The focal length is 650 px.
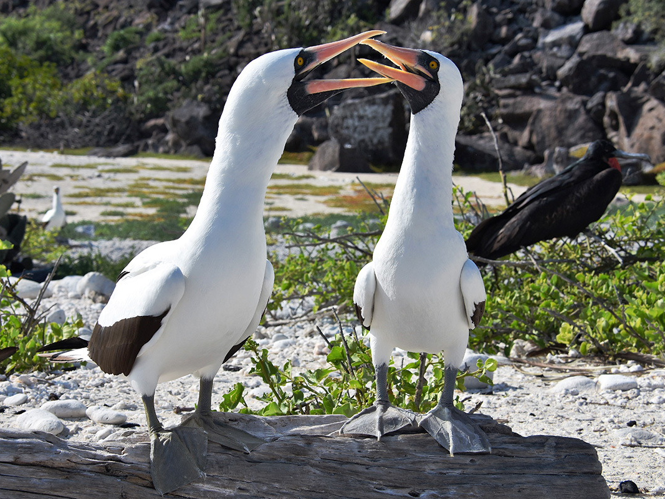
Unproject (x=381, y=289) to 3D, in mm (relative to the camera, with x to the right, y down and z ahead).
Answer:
(170, 138, 2290)

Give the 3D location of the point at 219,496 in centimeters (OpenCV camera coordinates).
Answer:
(-35, 76, 201)

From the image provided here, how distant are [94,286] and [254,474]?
4.03 metres

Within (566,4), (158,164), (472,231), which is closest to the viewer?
(472,231)

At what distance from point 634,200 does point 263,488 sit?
1320 cm

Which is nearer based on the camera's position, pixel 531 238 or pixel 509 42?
pixel 531 238

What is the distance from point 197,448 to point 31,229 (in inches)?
271

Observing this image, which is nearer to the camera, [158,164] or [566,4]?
[158,164]

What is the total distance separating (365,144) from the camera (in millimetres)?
21860

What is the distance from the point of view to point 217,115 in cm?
2725

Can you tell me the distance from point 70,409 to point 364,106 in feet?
63.8

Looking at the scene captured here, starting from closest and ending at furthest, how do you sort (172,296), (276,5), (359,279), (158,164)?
(172,296), (359,279), (158,164), (276,5)

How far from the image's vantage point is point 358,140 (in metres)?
21.9

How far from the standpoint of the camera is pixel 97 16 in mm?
41966

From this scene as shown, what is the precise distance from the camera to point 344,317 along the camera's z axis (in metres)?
5.01

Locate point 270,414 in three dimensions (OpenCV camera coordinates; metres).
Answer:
(-0.26, 0.68, 2.70)

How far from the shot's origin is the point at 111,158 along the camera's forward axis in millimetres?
25009

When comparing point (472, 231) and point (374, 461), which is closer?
point (374, 461)

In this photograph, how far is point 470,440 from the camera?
2.19 meters

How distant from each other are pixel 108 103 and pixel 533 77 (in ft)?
60.3

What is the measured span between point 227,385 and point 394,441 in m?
1.77

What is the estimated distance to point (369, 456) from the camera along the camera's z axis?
218cm

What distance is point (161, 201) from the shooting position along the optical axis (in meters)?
13.8
